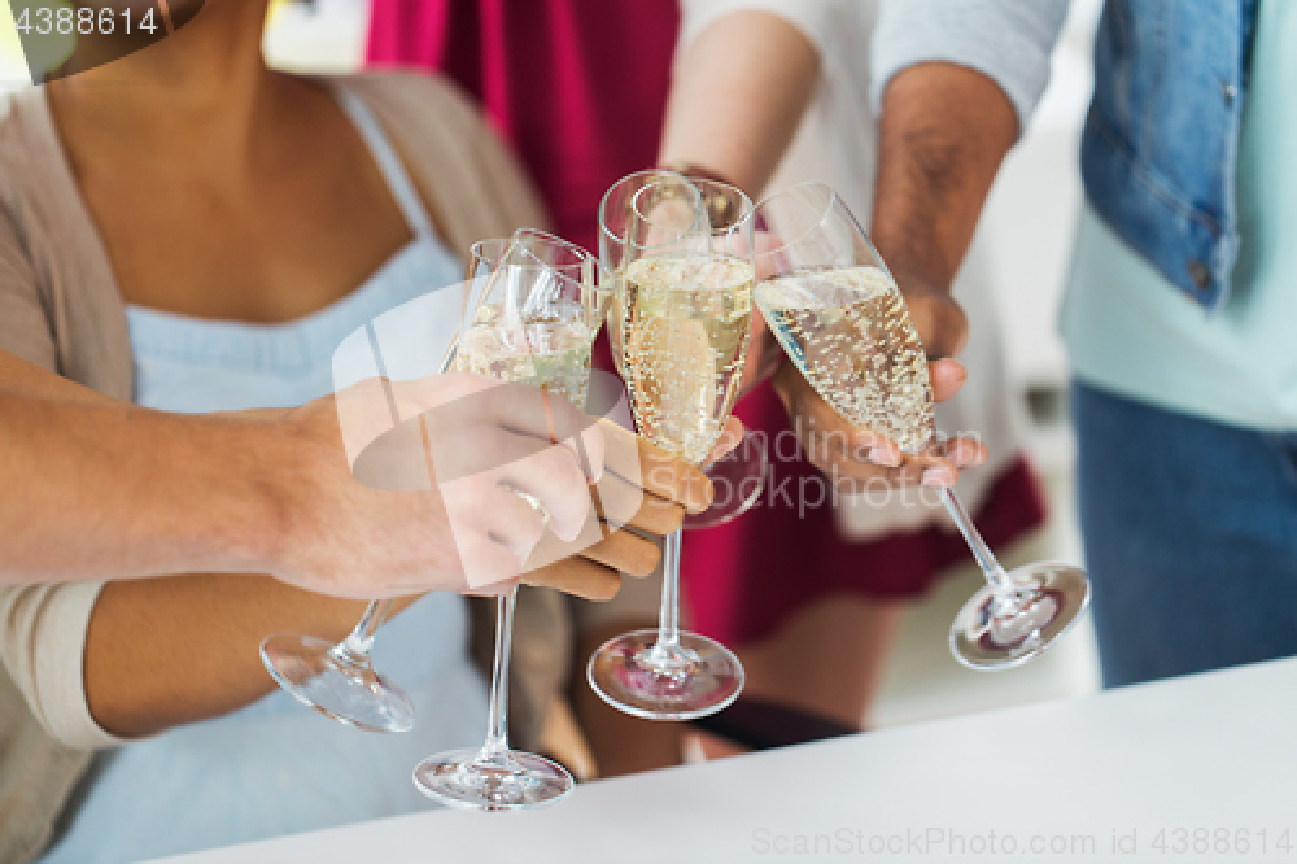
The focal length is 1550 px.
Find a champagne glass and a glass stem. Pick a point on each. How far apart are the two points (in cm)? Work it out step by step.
Champagne glass: pixel (556, 361), depth ≈ 53.0 cm
Glass stem: pixel (501, 681), depth ≈ 57.5 cm
Gap across the image ≈ 11.9 cm
Depth gap = 57.5 − 53.0 = 4.5 cm
Straight-line distance = √(gap across the image² + depth gap²) = √(11.9² + 4.5²) = 12.7 cm
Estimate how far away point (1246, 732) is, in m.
0.601
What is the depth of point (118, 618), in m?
0.599
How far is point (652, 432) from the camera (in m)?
0.565
